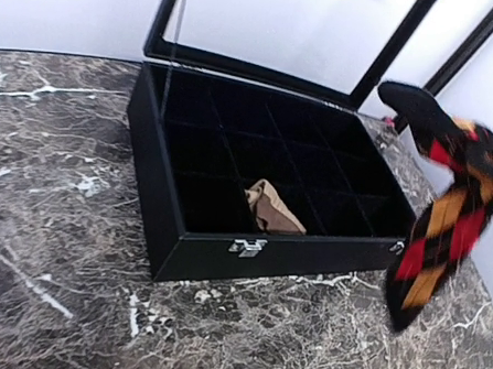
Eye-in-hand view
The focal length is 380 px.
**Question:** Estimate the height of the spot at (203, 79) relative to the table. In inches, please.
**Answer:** 2.8

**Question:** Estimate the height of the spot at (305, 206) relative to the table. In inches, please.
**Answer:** 1.9

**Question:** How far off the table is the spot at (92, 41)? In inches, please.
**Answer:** 0.7

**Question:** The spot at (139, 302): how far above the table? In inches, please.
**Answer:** 0.0

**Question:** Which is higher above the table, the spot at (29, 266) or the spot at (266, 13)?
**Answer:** spot at (266, 13)

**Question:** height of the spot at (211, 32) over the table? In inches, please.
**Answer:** 4.6

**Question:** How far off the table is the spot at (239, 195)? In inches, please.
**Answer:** 2.0

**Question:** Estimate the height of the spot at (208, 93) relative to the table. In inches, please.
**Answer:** 2.2

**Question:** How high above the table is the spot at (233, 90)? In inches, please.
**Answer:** 2.6

